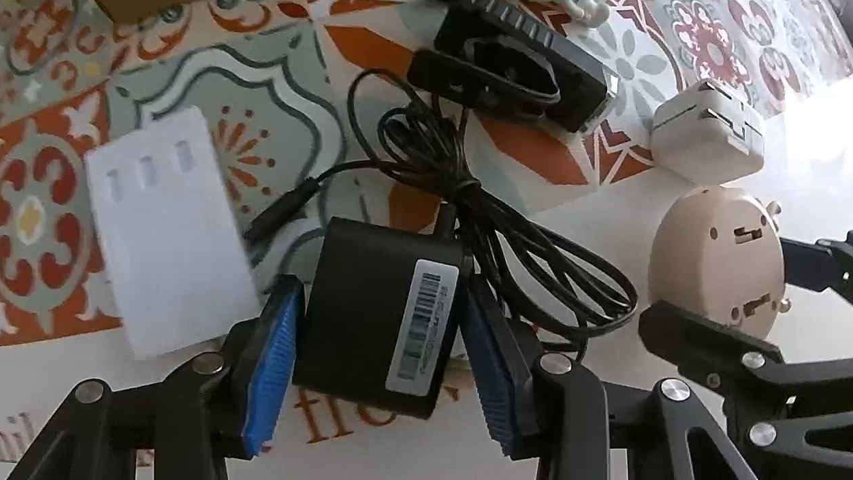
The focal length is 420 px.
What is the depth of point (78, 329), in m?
0.123
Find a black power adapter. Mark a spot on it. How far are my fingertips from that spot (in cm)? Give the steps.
Where the fingertips would meet: pixel (380, 289), depth: about 13.1 cm
Black power adapter: pixel (383, 312), depth: about 10.4 cm
Ahead = object depth - fingertip depth = 10.4 - 13.1 = -2.7 cm
Right of the fingertips: about 0.1 cm
Down from the fingertips: about -0.1 cm
Straight-line distance = sqrt(ahead^2 + right^2 + down^2) = sqrt((-2.7)^2 + 0.1^2 + (-0.1)^2) = 2.7 cm
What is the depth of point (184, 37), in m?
0.156
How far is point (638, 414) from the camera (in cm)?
6.1
